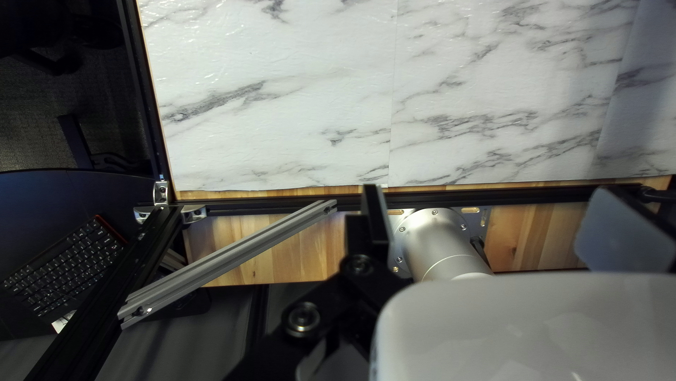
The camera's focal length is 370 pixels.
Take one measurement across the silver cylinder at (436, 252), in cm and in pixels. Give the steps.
Actual size ≈ 9.1 cm
Opposite edges: (409, 268), (466, 236)
Size in pixels = sqrt((466 - 409)^2 + (268 - 236)^2) = 65 px
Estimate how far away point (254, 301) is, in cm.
105.8
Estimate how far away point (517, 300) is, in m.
0.07
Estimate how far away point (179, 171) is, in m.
0.52
